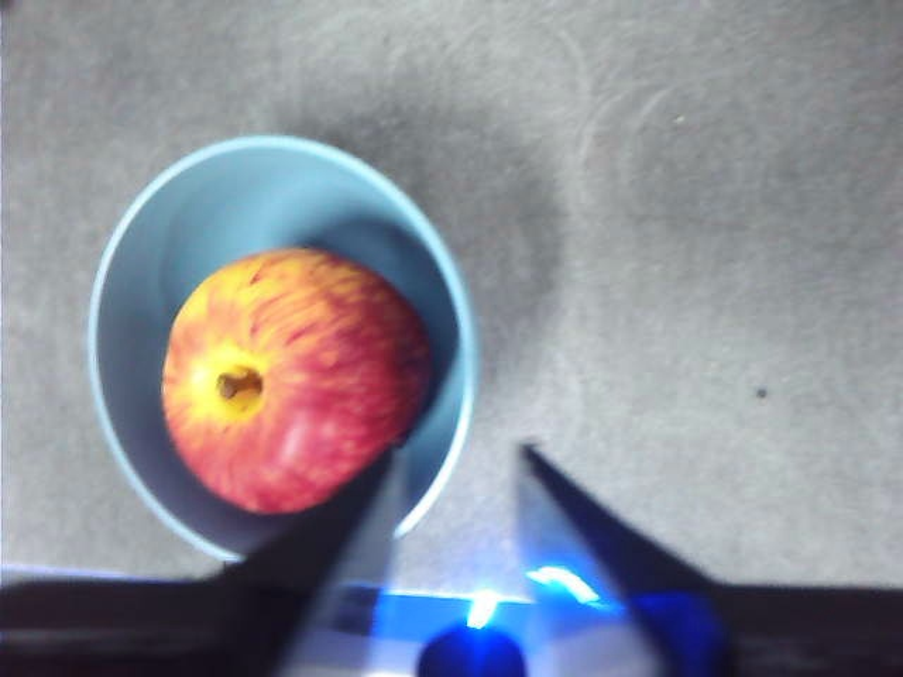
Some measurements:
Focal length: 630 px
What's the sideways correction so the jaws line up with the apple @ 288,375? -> left 44 mm
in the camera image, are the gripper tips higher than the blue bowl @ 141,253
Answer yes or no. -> no
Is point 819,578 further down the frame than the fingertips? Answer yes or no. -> yes
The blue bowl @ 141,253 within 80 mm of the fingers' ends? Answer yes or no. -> no
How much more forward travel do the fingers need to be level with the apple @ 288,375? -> about 32 mm
